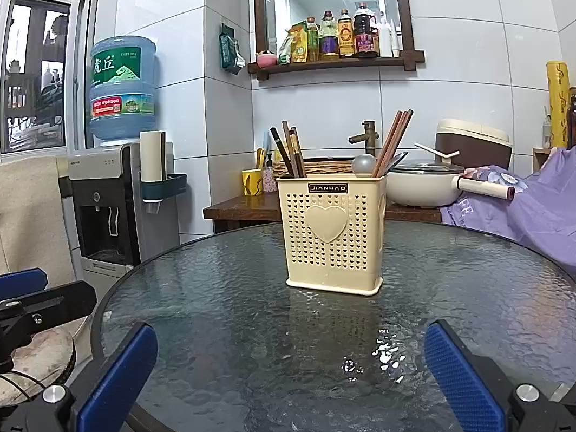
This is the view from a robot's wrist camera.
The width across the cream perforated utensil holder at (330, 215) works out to 13.6 centimetres.
